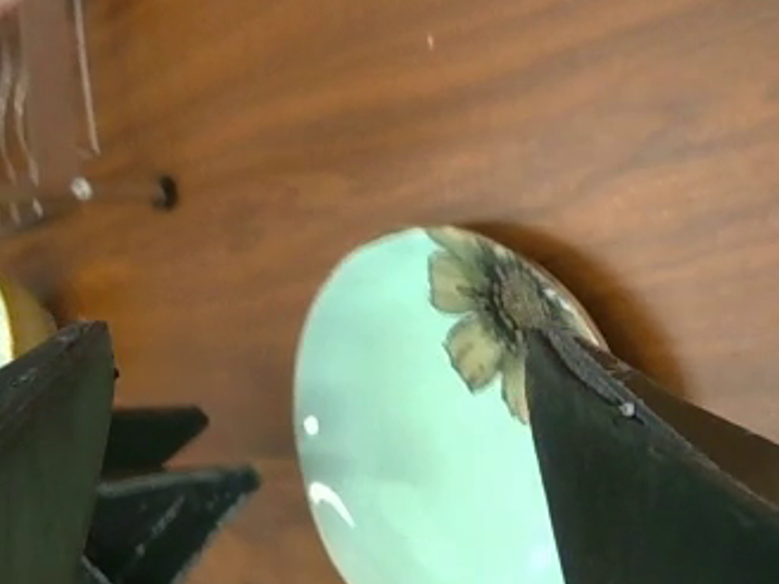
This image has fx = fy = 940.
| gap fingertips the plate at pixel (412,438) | 30.5 cm |
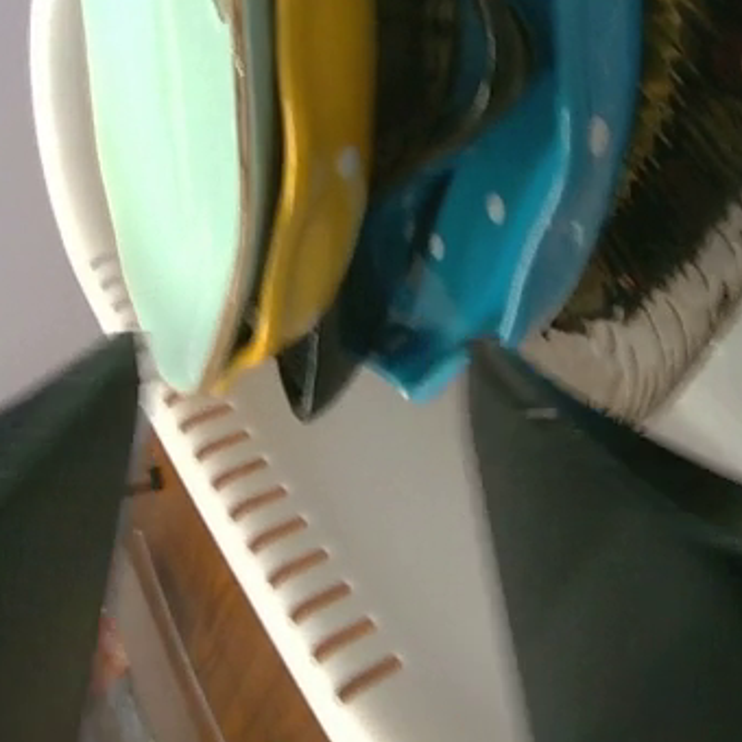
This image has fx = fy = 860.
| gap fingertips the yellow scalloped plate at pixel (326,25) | 5.9 cm |
